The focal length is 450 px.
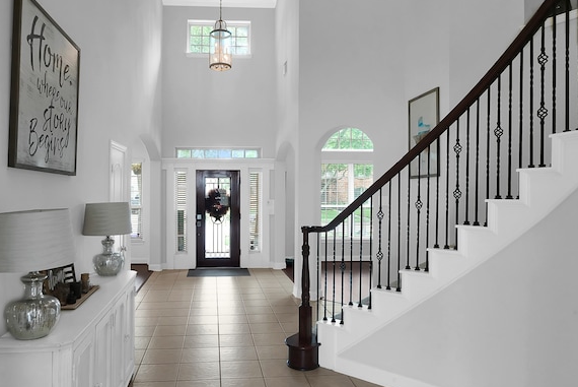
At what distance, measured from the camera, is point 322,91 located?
6.47 metres

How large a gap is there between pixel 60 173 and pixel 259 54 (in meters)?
6.97

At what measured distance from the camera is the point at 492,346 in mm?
2950

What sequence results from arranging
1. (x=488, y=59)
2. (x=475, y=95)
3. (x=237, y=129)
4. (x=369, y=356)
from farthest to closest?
(x=237, y=129)
(x=488, y=59)
(x=369, y=356)
(x=475, y=95)

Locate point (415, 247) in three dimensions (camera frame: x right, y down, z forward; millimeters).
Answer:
(1426, 608, 5113)

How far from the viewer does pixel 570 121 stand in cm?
357

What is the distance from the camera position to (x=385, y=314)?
3502mm

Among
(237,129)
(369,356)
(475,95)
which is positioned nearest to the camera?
(475,95)

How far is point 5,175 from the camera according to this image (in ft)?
7.53

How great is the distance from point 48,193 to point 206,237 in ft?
21.4

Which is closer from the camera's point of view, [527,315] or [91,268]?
[527,315]

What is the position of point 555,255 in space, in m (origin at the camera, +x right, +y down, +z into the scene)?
(1.54, 0.36, 2.62)

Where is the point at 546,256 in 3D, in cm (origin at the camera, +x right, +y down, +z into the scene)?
(151, 37, 267)

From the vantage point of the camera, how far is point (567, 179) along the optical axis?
2.54 metres

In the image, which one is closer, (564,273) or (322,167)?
(564,273)

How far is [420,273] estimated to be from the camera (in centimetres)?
328

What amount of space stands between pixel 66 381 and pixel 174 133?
300 inches

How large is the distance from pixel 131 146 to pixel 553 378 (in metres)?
5.04

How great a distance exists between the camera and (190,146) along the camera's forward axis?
30.4 feet

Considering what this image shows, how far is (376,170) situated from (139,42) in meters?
3.72

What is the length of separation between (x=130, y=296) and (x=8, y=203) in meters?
1.53

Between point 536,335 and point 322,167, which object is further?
point 322,167

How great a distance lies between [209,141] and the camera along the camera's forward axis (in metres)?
9.30
